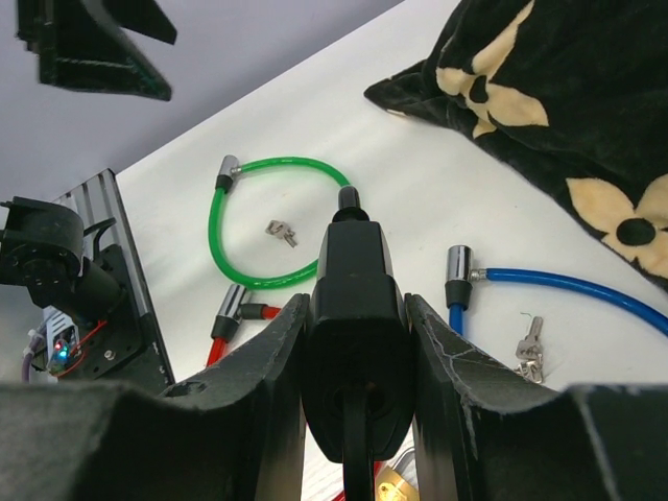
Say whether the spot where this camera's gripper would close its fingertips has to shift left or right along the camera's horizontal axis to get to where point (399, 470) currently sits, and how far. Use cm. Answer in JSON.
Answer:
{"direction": "right", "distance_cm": 4.1}

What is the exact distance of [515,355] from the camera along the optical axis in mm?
358

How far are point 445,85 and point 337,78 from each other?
277mm

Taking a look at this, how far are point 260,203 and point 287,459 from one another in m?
0.508

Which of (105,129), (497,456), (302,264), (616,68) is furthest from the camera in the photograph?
(105,129)

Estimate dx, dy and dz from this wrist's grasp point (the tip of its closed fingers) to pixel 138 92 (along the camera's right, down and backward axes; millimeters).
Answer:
(-157, -138, -204)

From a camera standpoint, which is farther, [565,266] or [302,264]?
[302,264]

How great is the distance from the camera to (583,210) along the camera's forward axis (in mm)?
400

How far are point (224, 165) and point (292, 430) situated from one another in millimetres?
568

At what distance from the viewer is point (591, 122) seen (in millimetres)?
356

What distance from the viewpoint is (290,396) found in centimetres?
10.1

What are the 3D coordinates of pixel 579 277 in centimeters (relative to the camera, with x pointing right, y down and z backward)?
(21.5, 2.3, -37.9)

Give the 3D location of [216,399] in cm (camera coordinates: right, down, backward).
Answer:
(-1.7, 2.2, -6.7)

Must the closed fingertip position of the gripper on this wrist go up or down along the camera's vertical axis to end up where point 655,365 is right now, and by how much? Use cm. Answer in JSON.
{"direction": "down", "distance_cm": 6.9}

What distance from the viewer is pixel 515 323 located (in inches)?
14.76

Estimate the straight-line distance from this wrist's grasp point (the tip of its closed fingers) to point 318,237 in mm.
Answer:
369

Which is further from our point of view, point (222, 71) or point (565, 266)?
point (222, 71)

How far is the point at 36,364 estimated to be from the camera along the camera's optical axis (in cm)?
54.3

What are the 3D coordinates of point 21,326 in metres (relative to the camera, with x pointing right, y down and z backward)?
(-0.399, 0.097, -0.603)

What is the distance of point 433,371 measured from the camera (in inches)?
3.48

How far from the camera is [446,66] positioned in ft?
1.494

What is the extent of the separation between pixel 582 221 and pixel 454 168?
157 millimetres

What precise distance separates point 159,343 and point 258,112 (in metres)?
0.396

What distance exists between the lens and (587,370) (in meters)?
0.332

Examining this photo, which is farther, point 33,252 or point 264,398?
point 33,252

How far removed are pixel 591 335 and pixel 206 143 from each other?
0.602m

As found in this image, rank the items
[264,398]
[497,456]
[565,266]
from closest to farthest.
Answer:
[497,456] < [264,398] < [565,266]
